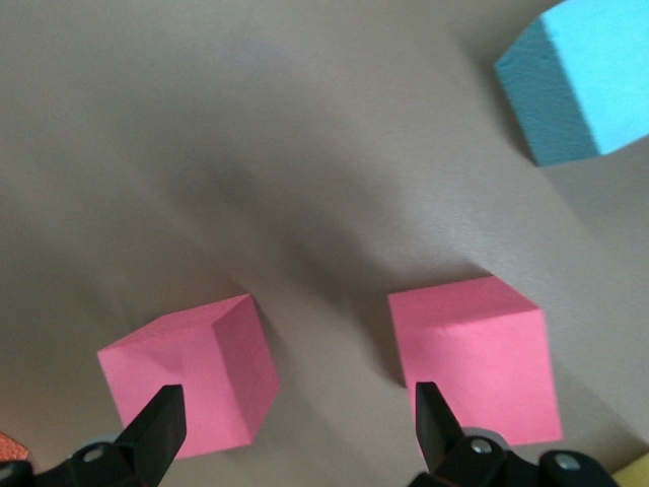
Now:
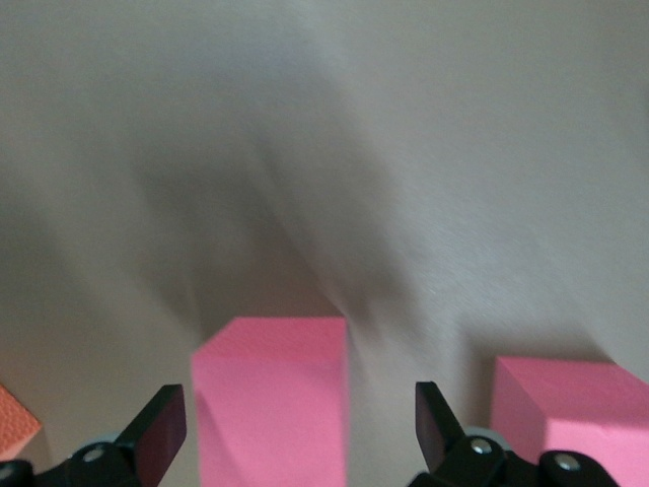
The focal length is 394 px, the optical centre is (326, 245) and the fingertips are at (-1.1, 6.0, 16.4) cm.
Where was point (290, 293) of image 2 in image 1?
[202, 285]
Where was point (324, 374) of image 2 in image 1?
[204, 338]
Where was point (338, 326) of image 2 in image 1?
[238, 300]
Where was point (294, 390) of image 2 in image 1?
[184, 358]
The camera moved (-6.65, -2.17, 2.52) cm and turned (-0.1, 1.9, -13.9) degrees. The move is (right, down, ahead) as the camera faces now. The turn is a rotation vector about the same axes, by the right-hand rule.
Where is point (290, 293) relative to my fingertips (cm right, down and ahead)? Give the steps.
In image 1: (202, 285)
Lens distortion: small
Corrected for the turn = (202, 285) rotated by (0.1, -1.9, 13.9) degrees = (182, 252)
Shift in x = 182 - 290 = -108 px
Pixels from centre = 182 - 326 = -144 px
Depth = (focal length * move right - pixels from centre * move ahead) / shift = (394 * (-6.65) - (-144) * 2.52) / (-108) = (-2620.1 - (-362.88)) / (-108) = -2257.22 / (-108) = 20.9 cm
Right of the camera = (x - centre x) * depth / focal length = (290 - 326) * 20.9 / 394 = -1.9 cm
Down from the camera = (y - centre y) * depth / focal length = (293 - 245) * 20.9 / 394 = 2.5 cm
Offset = (right, down, depth) - fingertips = (-1.9, 2.5, 20.9) - (-1.1, 6.0, 16.4) = (-0.8, -3.5, 4.5) cm
Between the fingers? no
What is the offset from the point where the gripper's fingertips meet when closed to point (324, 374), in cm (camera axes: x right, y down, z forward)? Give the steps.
In image 1: (204, 338)
Lens distortion: small
Corrected for the turn = (204, 338) rotated by (0.1, -1.9, 13.9) degrees = (171, 304)
Shift in x = 171 - 324 = -153 px
Pixels from centre = 171 - 326 = -155 px
Depth = (focal length * move right - pixels from centre * move ahead) / shift = (394 * (-6.65) - (-155) * 2.52) / (-153) = (-2620.1 - (-390.6)) / (-153) = -2229.5 / (-153) = 14.6 cm
Right of the camera = (x - centre x) * depth / focal length = (324 - 326) * 14.6 / 394 = -0.1 cm
Down from the camera = (y - centre y) * depth / focal length = (374 - 245) * 14.6 / 394 = 4.8 cm
Offset = (right, down, depth) - fingertips = (-0.1, 4.8, 14.6) - (-1.1, 6.0, 16.4) = (1.0, -1.2, -1.8) cm
Between the fingers? maybe
